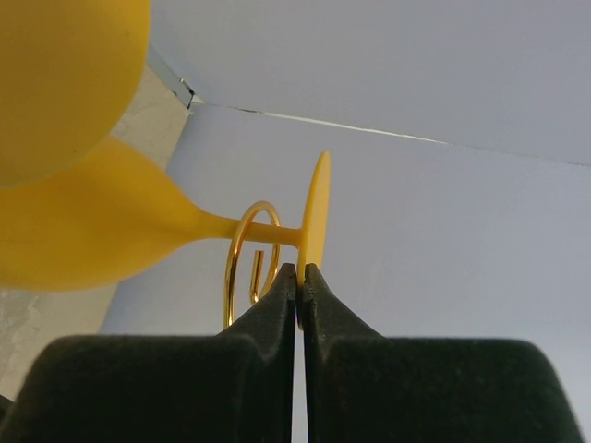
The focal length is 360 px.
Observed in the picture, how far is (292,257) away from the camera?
0.457 metres

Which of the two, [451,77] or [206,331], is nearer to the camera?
[451,77]

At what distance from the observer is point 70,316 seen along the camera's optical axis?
16.57 inches

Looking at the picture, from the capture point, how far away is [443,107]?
16.59 inches

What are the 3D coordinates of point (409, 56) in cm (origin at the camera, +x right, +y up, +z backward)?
(10.8, 17.0, -36.1)

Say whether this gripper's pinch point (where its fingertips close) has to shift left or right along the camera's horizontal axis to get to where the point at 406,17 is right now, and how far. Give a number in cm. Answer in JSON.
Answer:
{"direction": "right", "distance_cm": 9.3}

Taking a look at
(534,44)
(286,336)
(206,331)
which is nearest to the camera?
(286,336)

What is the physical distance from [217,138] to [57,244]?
45.1 cm

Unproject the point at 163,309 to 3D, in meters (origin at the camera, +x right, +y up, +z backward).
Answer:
(-0.190, -0.115, -0.498)

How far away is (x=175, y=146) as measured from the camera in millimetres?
547

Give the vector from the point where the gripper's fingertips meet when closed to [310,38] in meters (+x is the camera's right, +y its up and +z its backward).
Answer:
(0.011, 0.212, -0.225)

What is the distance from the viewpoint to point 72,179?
135 mm

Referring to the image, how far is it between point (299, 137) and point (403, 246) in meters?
0.217

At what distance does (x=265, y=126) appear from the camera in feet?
1.808

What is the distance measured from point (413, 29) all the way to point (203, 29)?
23.1cm

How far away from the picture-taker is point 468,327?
42.6 cm

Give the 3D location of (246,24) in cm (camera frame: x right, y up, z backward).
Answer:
(-5.9, 21.4, -38.1)

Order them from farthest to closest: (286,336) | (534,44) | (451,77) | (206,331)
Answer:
(206,331) > (451,77) > (534,44) > (286,336)

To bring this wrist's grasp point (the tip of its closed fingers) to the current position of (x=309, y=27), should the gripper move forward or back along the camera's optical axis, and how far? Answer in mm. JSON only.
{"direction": "forward", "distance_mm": 209}

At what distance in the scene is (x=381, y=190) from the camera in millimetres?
490

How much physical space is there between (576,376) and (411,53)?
0.388m

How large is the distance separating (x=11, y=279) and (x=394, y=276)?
0.396 meters

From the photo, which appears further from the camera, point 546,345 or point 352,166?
point 352,166

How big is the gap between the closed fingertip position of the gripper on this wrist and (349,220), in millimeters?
346

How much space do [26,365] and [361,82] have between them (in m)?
0.483

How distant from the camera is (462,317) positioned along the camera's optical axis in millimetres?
430

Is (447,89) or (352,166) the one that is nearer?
(447,89)
